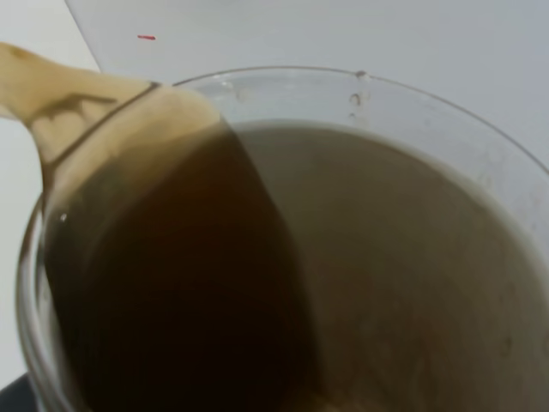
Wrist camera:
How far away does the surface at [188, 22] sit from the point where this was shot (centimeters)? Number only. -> 37
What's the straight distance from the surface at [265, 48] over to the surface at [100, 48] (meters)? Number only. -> 0.11
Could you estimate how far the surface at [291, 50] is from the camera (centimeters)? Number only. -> 36
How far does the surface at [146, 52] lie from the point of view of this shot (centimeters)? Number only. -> 36
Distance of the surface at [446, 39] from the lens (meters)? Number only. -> 0.32
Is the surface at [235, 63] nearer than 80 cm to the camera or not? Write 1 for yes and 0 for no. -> 1
